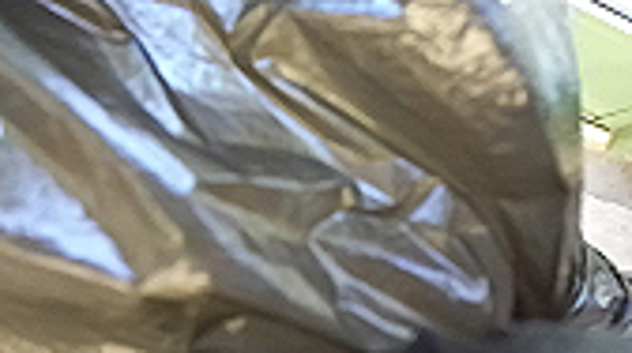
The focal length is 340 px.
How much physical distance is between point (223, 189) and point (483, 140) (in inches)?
3.81

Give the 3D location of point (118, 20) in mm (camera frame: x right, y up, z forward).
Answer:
(-88, 70, 152)

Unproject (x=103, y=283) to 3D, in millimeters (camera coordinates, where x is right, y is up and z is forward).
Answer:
(-81, -41, 130)

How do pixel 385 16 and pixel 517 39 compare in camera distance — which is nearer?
pixel 517 39

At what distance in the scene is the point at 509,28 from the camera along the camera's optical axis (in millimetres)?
111

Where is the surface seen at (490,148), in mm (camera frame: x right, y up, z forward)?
(64, 10, 126)

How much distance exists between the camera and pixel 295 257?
12.6 centimetres

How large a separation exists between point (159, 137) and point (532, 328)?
0.17m

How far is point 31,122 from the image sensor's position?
0.439ft

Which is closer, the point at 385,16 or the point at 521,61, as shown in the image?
the point at 521,61

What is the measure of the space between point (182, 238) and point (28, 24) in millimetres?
122

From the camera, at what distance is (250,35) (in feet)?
0.48

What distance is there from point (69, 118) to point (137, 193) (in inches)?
1.61

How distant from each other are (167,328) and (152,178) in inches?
2.50

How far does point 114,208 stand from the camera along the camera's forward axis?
0.14m

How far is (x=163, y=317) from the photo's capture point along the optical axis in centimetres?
10.8

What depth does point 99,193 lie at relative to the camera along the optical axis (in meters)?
0.14

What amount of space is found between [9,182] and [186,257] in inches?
2.95

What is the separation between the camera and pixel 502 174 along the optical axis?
129mm

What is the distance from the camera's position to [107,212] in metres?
0.14
